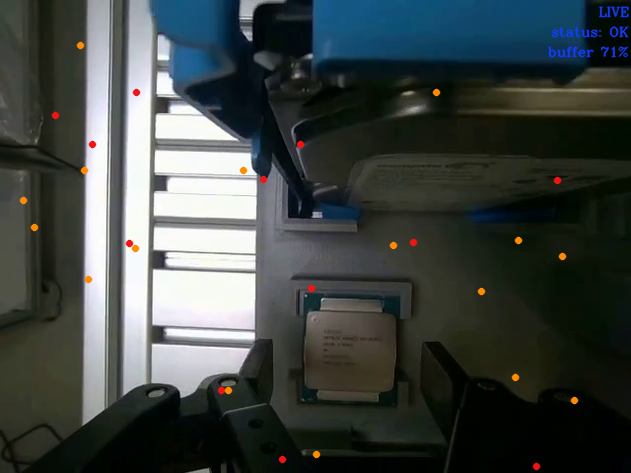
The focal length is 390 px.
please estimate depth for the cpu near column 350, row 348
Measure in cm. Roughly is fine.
It's 18 cm away.
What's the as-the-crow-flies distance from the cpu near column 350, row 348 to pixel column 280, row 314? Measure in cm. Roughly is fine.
It comes to 4 cm.
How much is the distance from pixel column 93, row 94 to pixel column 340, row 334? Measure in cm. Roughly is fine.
They're about 17 cm apart.
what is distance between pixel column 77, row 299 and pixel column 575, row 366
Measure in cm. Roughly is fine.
About 115 cm apart.
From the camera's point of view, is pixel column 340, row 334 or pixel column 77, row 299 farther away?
Looks like pixel column 77, row 299.
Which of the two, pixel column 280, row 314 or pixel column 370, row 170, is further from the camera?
That's pixel column 280, row 314.
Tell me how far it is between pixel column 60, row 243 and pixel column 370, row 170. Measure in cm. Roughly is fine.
It comes to 118 cm.
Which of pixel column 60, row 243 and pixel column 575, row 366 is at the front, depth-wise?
Pixel column 575, row 366, it seems.
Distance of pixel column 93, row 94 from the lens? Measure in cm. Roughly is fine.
Depth: 20 cm.
